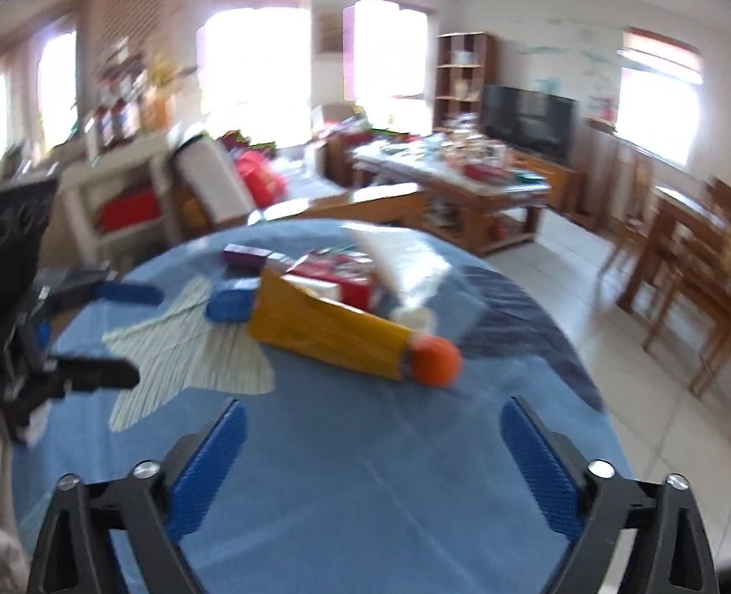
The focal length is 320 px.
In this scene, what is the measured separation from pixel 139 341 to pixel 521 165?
2.679 metres

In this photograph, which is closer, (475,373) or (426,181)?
(475,373)

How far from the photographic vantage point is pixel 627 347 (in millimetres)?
1368

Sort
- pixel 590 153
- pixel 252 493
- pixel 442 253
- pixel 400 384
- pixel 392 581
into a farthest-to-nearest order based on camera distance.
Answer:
1. pixel 590 153
2. pixel 442 253
3. pixel 400 384
4. pixel 252 493
5. pixel 392 581

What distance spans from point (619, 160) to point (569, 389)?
3535 mm

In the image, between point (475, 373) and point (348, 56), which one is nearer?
point (475, 373)

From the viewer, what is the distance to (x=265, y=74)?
9.481 feet

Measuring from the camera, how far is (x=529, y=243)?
230.1 cm

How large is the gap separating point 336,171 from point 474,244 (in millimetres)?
1694

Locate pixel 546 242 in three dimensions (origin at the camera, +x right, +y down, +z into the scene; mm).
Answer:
(1477, -471, 2335)

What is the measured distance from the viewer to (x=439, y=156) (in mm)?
2385

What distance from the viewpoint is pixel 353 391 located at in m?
0.251

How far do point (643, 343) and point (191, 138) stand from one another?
96.07 inches

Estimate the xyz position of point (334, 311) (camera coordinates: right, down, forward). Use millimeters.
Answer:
(-24, 11, 248)

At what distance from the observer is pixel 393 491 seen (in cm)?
17.9

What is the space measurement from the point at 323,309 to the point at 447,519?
17.7cm

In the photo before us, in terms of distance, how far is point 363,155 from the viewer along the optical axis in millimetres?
2570

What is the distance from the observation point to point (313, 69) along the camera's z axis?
3.125 metres

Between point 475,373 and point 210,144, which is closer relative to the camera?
point 475,373

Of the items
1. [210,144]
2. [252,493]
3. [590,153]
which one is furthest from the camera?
[590,153]

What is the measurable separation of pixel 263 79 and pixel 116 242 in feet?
9.364

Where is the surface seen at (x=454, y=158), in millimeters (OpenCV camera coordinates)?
(657, -1038, 2182)

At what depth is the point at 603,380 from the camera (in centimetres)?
120.3
